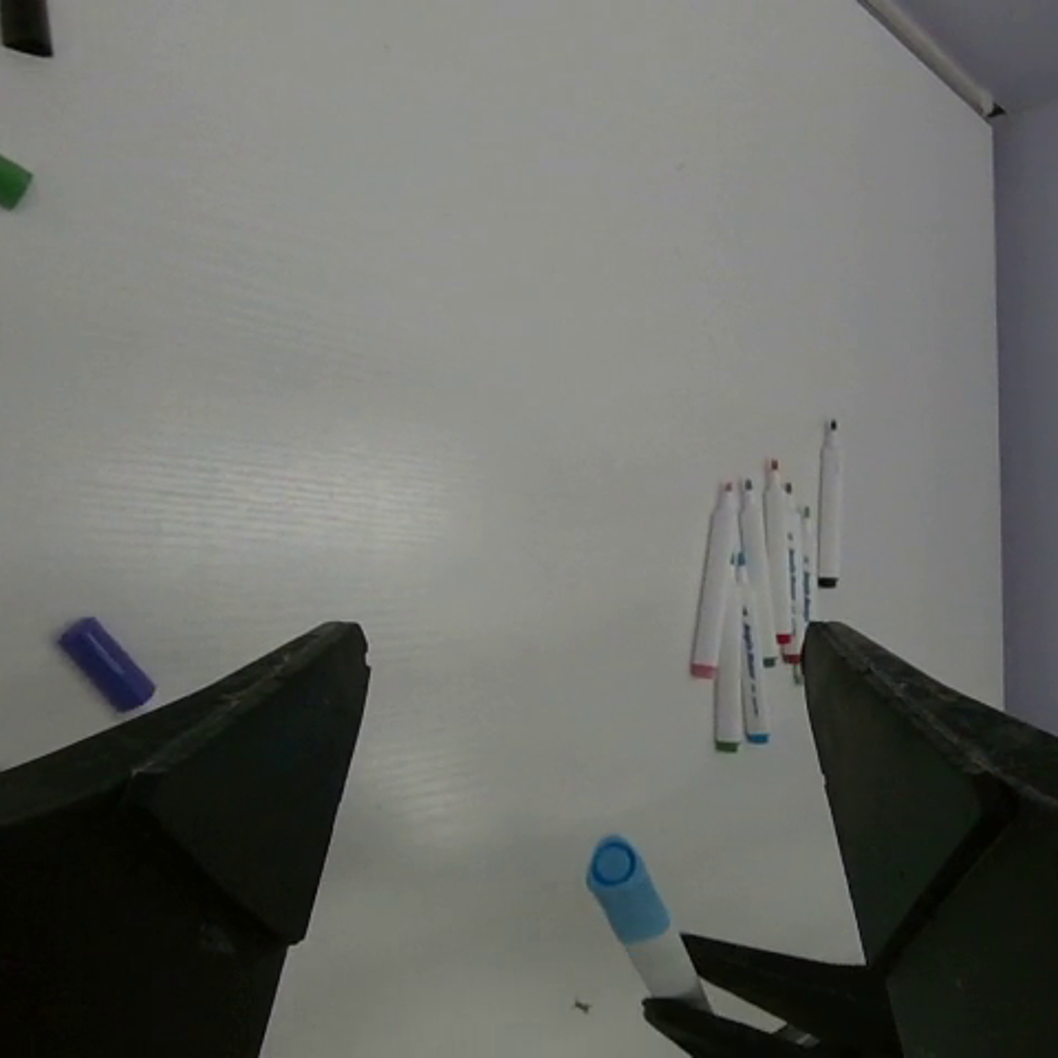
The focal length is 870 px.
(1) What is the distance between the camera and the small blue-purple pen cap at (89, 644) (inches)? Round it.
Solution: The small blue-purple pen cap at (89, 644) sits about 10 in away.
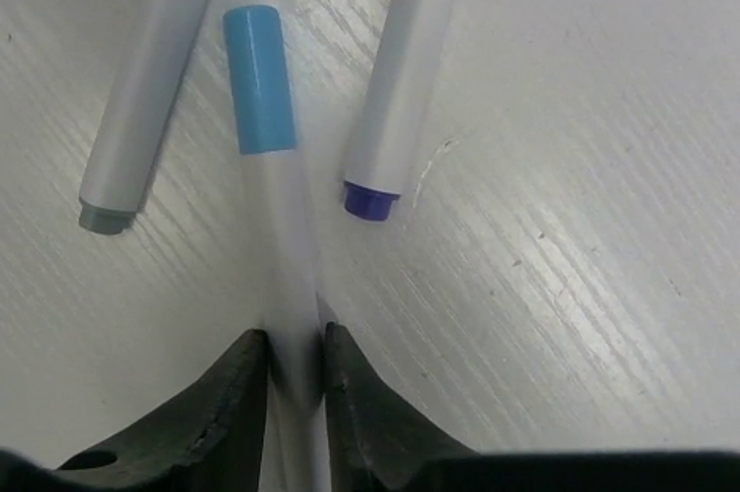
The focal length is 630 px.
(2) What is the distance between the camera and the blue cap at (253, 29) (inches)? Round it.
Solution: The blue cap at (253, 29) sits about 5 in away.
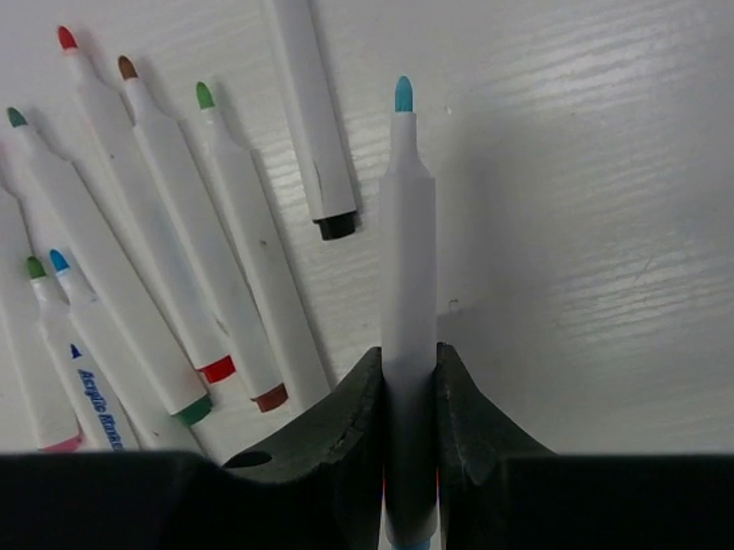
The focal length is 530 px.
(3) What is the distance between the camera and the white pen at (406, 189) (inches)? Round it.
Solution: The white pen at (406, 189) sits about 4 in away.
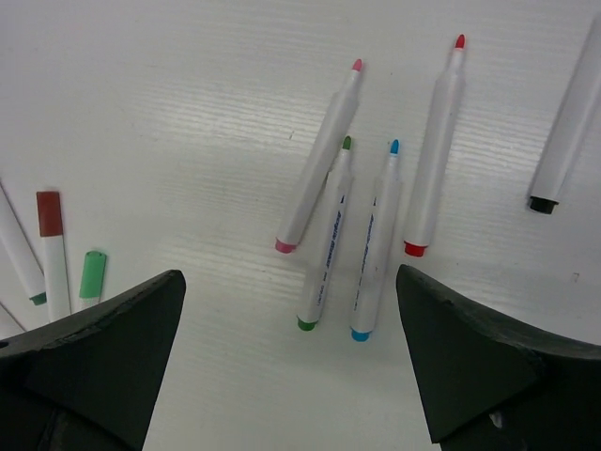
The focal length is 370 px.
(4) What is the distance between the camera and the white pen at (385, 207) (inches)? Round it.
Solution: The white pen at (385, 207) sits about 8 in away.
